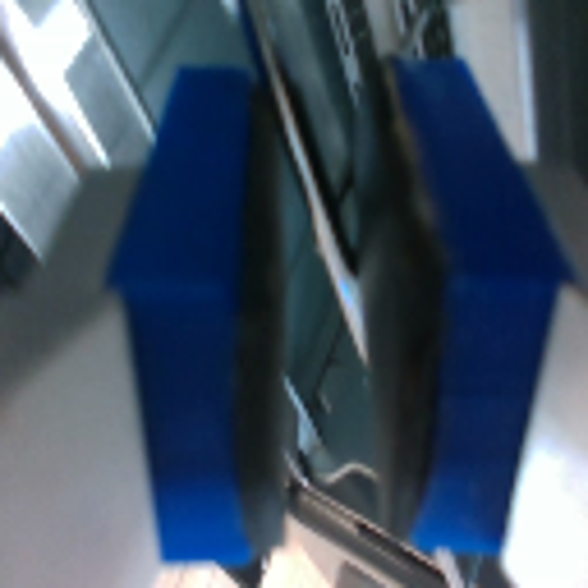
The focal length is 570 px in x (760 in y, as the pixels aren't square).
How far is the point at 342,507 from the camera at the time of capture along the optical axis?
200 mm

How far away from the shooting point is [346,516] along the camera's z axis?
0.199 meters

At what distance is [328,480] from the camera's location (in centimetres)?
20.4

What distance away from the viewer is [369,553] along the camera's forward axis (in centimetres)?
19.6

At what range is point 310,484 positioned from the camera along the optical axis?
0.207m

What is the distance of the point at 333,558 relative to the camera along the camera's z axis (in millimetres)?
208
